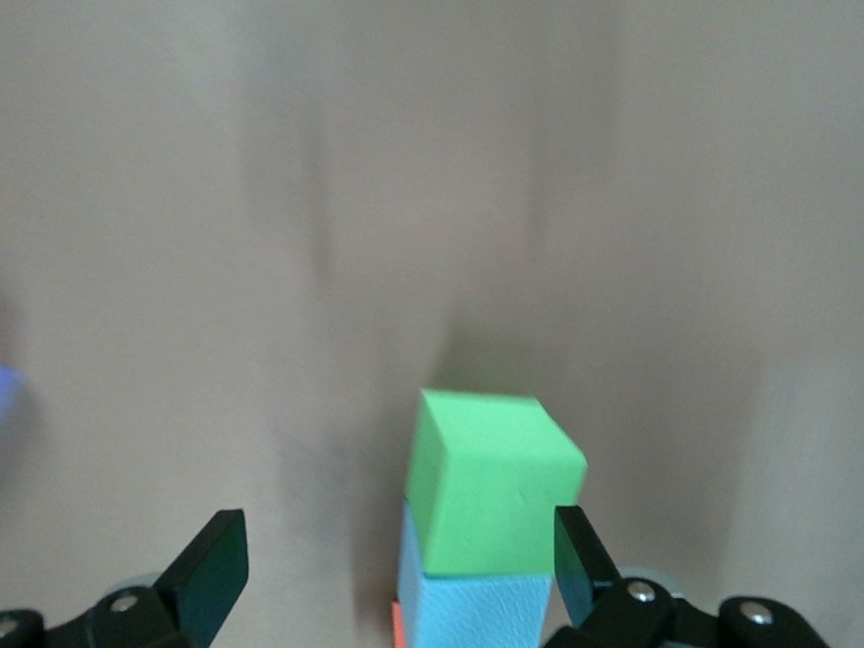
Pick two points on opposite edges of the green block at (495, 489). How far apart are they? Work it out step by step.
True span ≈ 8.3 cm
Edge pixels: (490, 573), (502, 396)
Span in pixels = √((502 − 490)² + (573 − 396)²) = 177 px
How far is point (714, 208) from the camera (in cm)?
26.1
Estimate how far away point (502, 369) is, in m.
0.266
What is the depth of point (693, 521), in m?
0.317
